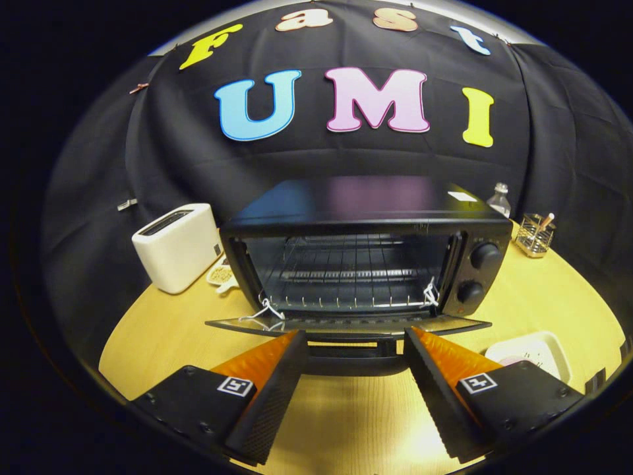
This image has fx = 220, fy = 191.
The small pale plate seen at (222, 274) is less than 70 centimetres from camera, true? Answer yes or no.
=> Yes
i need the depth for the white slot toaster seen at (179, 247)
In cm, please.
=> 40.8 centimetres
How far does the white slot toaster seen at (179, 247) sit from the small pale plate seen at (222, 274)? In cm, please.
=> 12.4 centimetres
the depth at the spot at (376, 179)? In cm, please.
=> 35.4 centimetres
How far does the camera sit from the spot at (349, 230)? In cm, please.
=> 20.3 centimetres
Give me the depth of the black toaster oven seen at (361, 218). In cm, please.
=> 20.5 centimetres
